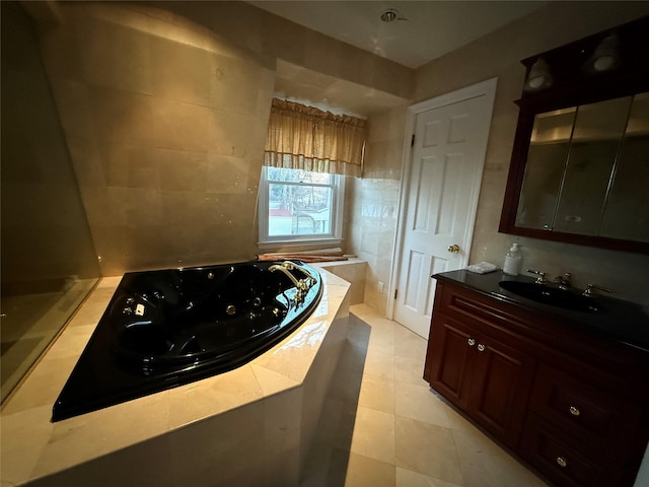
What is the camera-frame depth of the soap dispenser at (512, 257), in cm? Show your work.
Edges: (516, 243), (510, 275)
Actual size across the view ≈ 20.8 cm
Size in pixels = √((516 − 510)² + (275 − 243)²) = 33 px
Focal length ≈ 250 px
Distance from the camera = focal length × actual size / size in pixels = 250 × 20.8 / 33 = 157.6 cm
